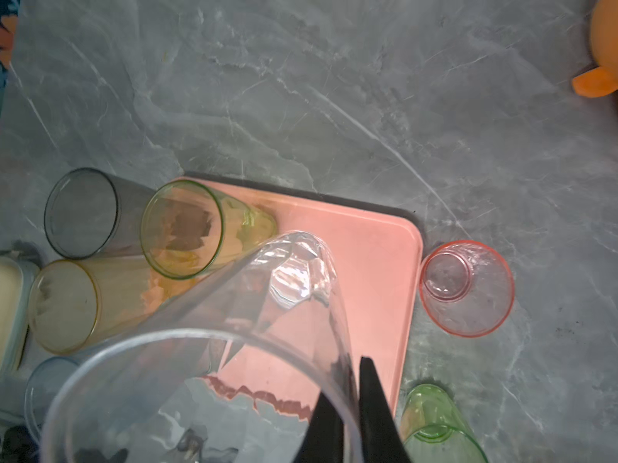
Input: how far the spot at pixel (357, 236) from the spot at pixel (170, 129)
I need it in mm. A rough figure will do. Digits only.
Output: 342
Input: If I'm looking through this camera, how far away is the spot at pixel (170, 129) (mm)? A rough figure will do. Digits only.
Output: 445
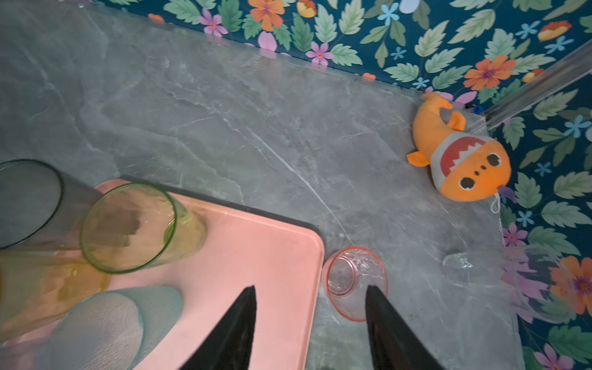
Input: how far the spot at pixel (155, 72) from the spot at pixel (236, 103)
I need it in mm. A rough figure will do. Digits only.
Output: 171
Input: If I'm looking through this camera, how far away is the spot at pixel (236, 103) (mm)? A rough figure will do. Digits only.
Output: 425
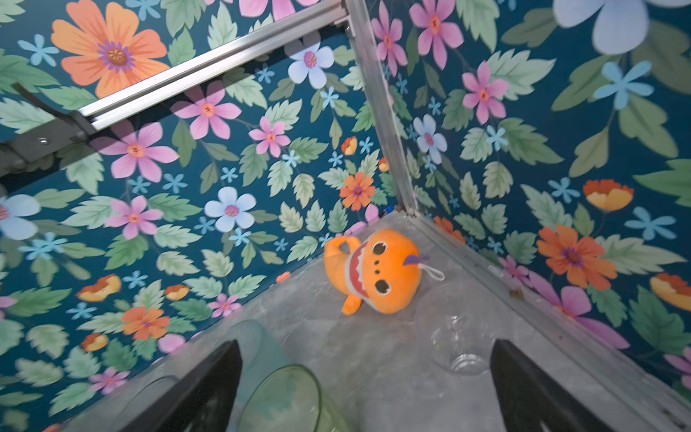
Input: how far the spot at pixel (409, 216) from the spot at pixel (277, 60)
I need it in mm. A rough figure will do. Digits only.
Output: 395
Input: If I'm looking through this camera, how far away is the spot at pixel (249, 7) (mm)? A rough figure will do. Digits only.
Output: 387
